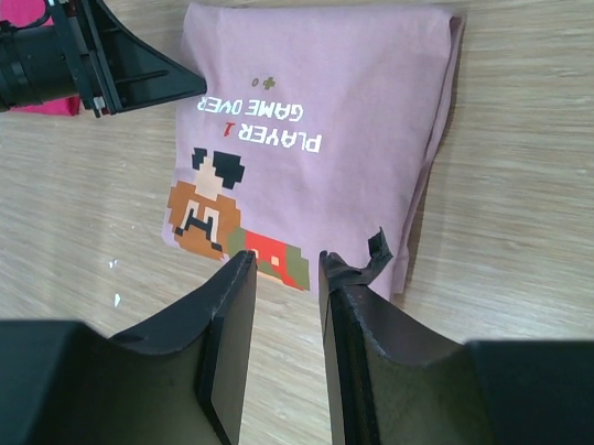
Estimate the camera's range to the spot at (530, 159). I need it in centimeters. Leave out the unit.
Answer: 26.5
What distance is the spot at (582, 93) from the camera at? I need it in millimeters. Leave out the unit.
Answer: 249
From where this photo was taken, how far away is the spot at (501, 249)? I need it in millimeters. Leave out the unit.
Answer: 275
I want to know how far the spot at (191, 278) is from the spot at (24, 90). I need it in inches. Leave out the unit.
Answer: 8.5
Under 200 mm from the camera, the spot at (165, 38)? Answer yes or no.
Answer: no
